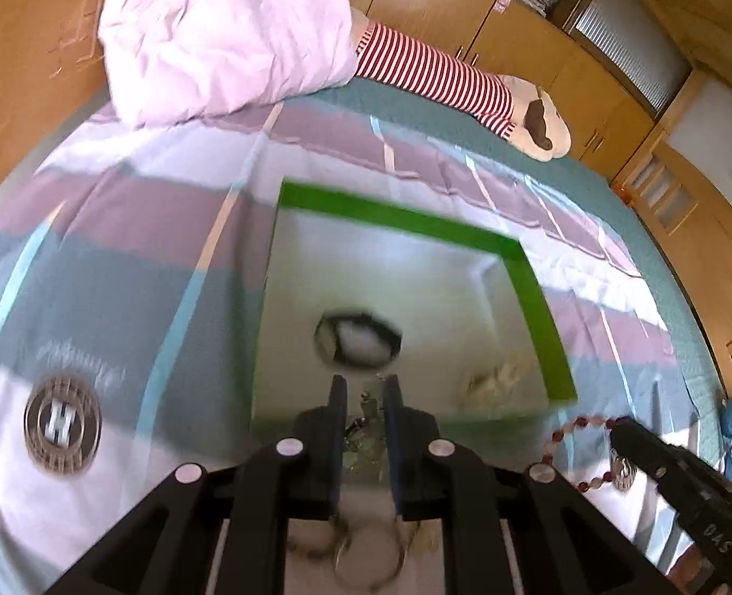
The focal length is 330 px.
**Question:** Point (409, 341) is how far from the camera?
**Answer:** Somewhere near 30.5 centimetres.

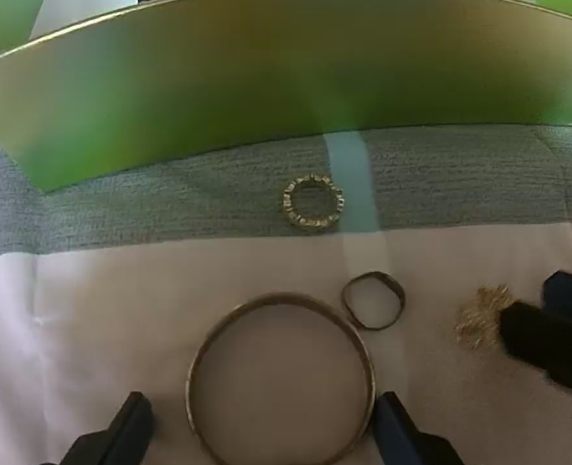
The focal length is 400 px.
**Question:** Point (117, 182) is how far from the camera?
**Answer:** Somewhere near 14.4 centimetres.

